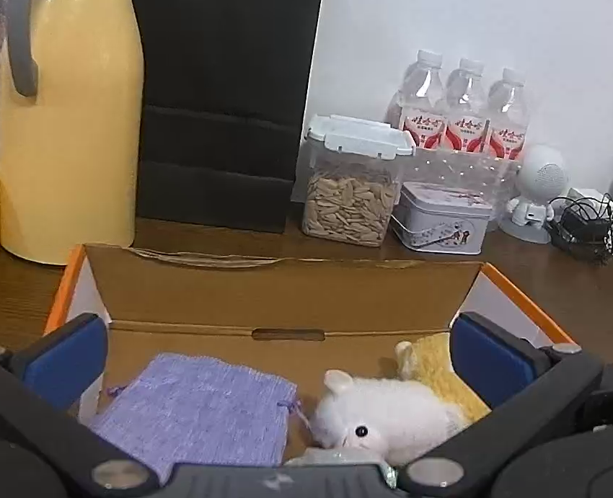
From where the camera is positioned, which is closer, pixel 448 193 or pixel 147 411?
pixel 147 411

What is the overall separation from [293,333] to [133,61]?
272 mm

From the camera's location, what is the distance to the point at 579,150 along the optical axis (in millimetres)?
755

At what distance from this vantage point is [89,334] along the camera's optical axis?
124mm

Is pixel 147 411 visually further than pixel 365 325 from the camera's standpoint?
No

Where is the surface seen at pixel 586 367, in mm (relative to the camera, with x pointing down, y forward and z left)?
(24, 91, -53)

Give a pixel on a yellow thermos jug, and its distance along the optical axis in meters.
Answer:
[75,107], 0.405 meters

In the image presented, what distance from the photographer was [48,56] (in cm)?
37.6

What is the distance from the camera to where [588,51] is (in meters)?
0.69

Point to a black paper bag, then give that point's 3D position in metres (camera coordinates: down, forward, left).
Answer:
(223,77), at (-0.181, 0.546, 0.088)

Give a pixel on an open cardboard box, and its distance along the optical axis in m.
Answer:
(283, 302), 0.415 m

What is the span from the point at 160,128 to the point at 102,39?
163 millimetres

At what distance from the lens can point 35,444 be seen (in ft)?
0.22

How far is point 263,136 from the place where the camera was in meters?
0.57

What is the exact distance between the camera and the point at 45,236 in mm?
440

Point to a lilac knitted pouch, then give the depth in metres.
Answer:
[198, 414], 0.280 metres

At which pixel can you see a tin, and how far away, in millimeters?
(442, 220), 621 millimeters

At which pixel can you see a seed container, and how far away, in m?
(352, 179), 0.588 m

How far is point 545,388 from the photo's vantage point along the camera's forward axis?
0.09 metres

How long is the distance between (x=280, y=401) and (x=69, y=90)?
0.967ft

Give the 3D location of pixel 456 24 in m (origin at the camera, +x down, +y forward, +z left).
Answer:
(-0.292, 0.652, -0.203)

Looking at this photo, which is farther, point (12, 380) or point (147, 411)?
point (147, 411)
